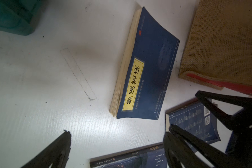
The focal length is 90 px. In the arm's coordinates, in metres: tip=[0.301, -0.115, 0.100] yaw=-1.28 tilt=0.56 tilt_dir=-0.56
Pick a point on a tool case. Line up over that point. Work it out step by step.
Tool case: pixel (8, 15)
Going straight down, the gripper lands at: (97, 107)
Offset right in the picture ~ -0.087 m
Offset up in the picture ~ 0.107 m
Picture right, in the arm's axes = (cos(yaw), sin(yaw)) = (cos(-1.28), sin(-1.28)) = (0.287, -0.958)
Picture up, in the arm's axes = (-sin(yaw), cos(yaw)) = (0.958, 0.287)
Move = offset right * picture right + offset up * picture up = -0.087 * (0.287, -0.958) + 0.107 * (0.958, 0.287) = (0.078, 0.114) m
New position = tip + move = (0.301, -0.115) + (0.078, 0.114) = (0.379, -0.001) m
Length of the move = sqrt(0.078**2 + 0.114**2) = 0.138 m
Lined up before moving (within 0.02 m)? 0.138 >= 0.02, so no
